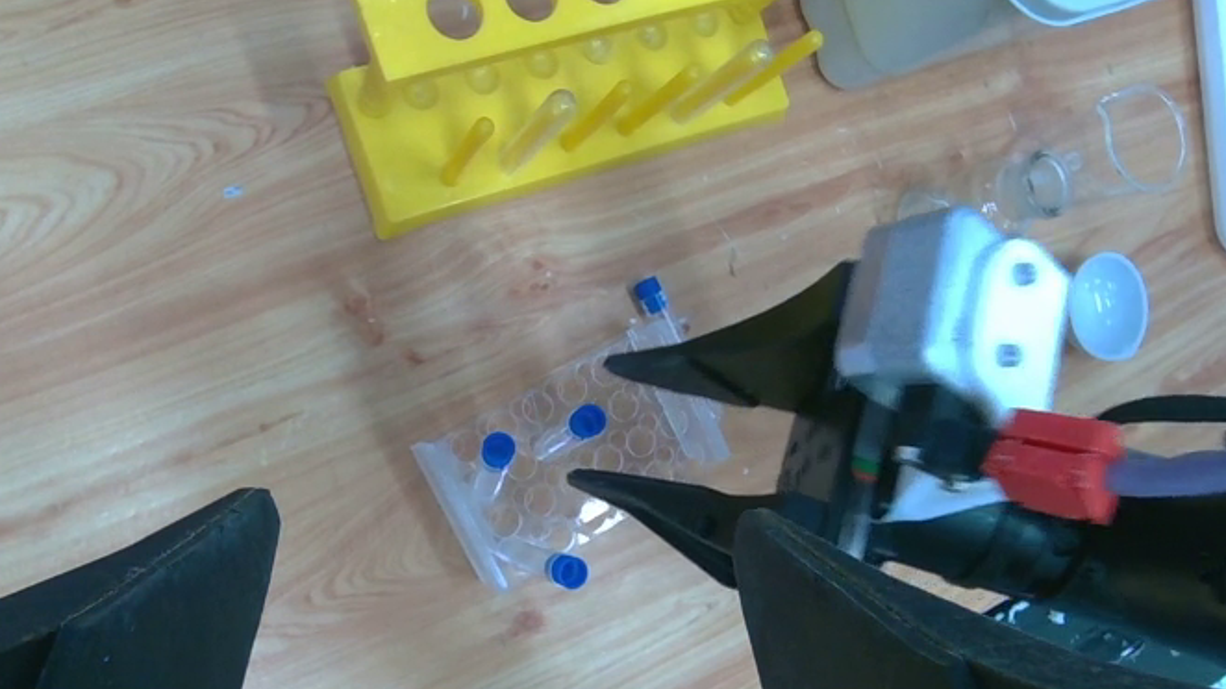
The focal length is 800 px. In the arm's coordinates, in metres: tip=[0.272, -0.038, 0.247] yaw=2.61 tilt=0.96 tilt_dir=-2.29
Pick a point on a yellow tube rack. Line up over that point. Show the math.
Yellow tube rack: at (515, 95)
Going straight down, the gripper lands at: (377, 483)
Gap right in the picture ≈ 0.058 m
Gap up in the picture ≈ 0.187 m
Picture right, in the arm's axes = (cos(yaw), sin(yaw)) = (cos(2.61), sin(2.61)) = (-0.862, 0.507)
Picture up, in the arm's axes = (-sin(yaw), cos(yaw)) = (-0.507, -0.862)
Move = gap right × picture right + gap up × picture up = 0.058 × (-0.862, 0.507) + 0.187 × (-0.507, -0.862) = (-0.145, -0.132) m
Target = tip + move = (0.272, -0.038) + (-0.145, -0.132) = (0.127, -0.170) m
Length of the move = √((-0.145)² + (-0.132)²) = 0.196 m
Lined up already (within 0.02 m)? 0.196 ≥ 0.02, so no
